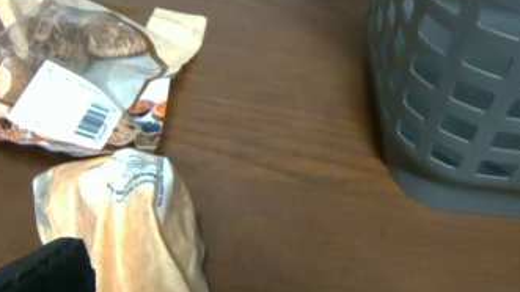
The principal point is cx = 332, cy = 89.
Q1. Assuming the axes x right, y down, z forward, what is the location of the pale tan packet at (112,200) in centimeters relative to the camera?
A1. [-9.5, 4.8, 21.8]

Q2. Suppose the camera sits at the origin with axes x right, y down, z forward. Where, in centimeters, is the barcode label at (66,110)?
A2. [-14.4, 1.1, 27.4]

